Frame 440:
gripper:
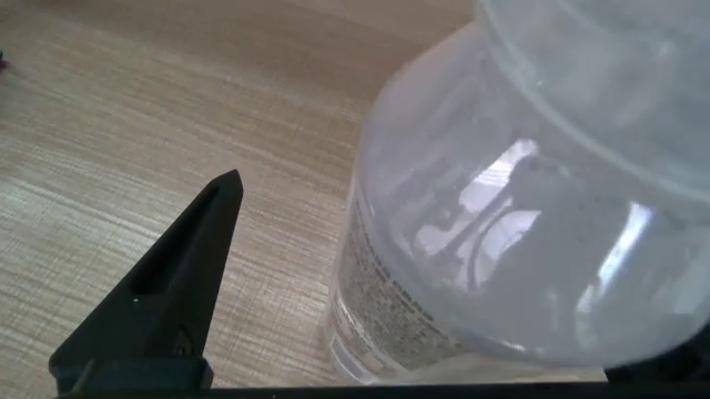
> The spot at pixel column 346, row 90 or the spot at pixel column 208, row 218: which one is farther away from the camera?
The spot at pixel column 346, row 90
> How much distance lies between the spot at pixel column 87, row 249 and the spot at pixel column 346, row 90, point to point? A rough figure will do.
0.18 m
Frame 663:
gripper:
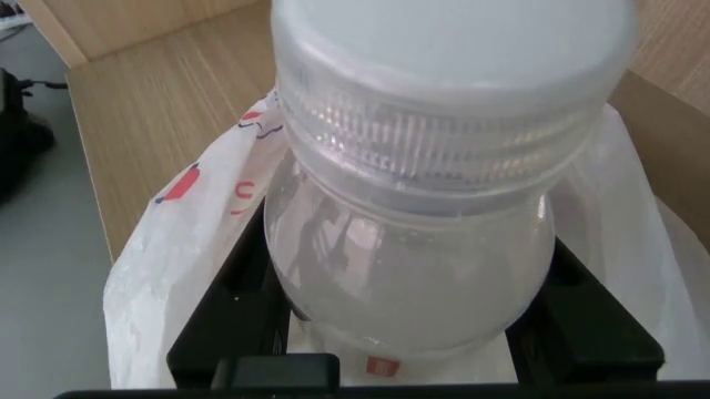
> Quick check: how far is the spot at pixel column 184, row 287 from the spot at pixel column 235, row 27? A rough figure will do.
0.35 m
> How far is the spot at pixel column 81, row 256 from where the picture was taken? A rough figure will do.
0.98 m
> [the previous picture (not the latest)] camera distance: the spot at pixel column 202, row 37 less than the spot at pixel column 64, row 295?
No
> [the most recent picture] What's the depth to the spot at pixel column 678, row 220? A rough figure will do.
0.26 m
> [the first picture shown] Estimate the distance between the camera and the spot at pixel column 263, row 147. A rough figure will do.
0.23 m
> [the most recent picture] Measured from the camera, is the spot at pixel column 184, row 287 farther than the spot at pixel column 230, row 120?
No
